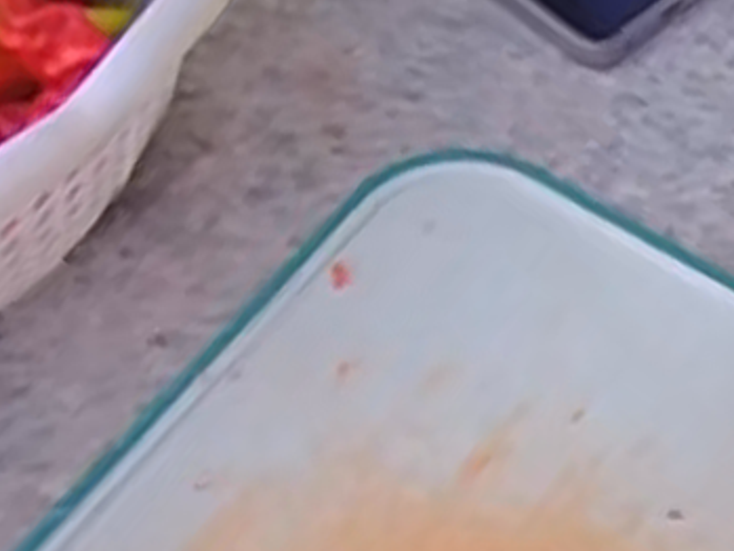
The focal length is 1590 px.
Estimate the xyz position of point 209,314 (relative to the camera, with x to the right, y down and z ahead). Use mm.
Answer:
(-48, 12, 494)

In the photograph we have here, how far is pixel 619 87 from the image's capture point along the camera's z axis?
53.6 centimetres

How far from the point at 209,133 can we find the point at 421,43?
8.1 cm

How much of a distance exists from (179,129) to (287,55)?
0.047 metres

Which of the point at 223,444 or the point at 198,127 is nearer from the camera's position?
the point at 223,444

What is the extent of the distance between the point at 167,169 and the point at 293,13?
7.8cm

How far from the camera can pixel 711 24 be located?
55.0cm

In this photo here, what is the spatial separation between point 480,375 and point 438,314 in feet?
0.081

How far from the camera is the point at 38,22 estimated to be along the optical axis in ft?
1.611

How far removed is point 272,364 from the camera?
47.3cm

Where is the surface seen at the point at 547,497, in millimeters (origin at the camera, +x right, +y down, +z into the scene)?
(51, 63, 446)

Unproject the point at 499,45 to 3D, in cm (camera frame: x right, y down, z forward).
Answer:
(4.6, -8.0, 54.6)

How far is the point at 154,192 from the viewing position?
52.0 centimetres

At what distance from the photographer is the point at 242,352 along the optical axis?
476 mm

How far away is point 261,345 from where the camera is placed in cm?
47.6

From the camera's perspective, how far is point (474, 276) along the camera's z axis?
487 mm

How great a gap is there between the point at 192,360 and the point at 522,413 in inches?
3.90

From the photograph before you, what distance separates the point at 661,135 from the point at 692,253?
5.5cm

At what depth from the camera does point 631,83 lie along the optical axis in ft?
1.761

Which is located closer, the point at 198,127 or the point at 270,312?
the point at 270,312
